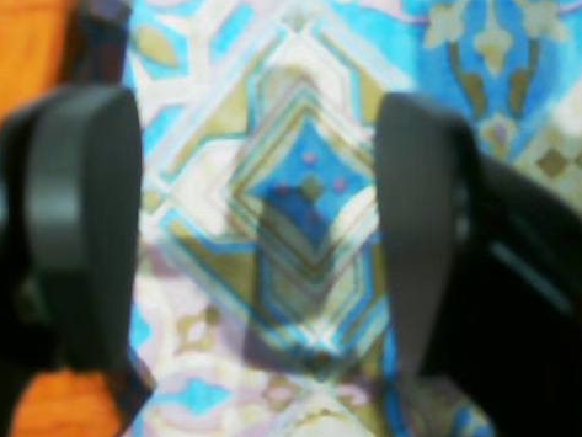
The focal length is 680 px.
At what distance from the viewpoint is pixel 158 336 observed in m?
0.214

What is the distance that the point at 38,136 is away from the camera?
83 millimetres

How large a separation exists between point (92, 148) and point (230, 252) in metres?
0.128

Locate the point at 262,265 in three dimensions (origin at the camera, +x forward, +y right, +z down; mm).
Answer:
(213, -9, 14)

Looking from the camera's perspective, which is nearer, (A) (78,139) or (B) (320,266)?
(A) (78,139)

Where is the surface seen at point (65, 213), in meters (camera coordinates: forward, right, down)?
(0.079, -0.027, -0.001)

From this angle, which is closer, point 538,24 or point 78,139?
point 78,139

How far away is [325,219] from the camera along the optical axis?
0.213 meters

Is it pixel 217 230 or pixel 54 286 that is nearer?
pixel 54 286

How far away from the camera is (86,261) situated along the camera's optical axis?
0.268ft

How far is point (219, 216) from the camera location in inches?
8.34

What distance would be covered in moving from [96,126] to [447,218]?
0.047 metres

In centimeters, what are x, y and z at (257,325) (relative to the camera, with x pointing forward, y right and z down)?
(21.4, -1.1, 3.3)

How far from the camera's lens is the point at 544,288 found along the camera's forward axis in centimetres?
7.7

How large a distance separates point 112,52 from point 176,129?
0.032 metres

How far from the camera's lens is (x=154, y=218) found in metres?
0.212

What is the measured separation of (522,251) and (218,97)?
14.3 centimetres

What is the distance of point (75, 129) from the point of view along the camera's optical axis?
8.3cm

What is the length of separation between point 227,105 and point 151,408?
0.324ft

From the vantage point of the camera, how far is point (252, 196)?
212 mm

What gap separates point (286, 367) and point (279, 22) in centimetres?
10.8
